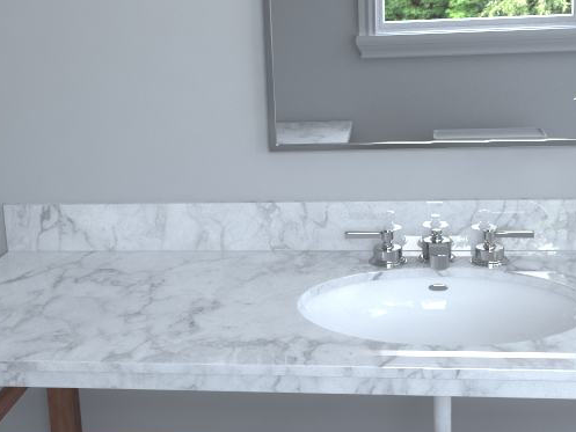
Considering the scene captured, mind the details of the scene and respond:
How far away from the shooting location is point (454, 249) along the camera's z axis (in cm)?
220

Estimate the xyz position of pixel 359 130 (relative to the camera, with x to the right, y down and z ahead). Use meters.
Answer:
(0.15, -0.18, 2.15)

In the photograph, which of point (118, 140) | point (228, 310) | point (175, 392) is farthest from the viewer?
point (175, 392)

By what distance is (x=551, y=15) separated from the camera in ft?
6.73

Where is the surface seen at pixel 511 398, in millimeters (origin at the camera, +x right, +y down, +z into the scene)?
(489, 401, 2300)

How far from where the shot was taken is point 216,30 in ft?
7.08

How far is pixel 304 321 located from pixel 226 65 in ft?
2.07

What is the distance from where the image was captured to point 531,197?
218 cm

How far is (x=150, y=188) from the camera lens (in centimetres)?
227

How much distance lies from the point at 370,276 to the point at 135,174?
574 millimetres

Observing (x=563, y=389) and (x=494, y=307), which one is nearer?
(x=563, y=389)

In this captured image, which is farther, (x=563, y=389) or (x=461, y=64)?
(x=461, y=64)

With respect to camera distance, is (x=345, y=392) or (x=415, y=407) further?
(x=415, y=407)

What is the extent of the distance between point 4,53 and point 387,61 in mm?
837

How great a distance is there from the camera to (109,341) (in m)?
1.77

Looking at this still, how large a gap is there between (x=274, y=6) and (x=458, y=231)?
0.61 m

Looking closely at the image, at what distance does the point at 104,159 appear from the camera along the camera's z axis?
7.41ft

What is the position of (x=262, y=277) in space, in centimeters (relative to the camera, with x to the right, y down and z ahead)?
(-5, 12, 208)

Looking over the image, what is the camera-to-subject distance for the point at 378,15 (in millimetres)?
2088

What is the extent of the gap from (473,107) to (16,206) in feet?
3.37

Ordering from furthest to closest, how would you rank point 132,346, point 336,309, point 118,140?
point 118,140 → point 336,309 → point 132,346

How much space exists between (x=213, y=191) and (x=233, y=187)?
0.15ft

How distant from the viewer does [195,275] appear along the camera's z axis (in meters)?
2.11
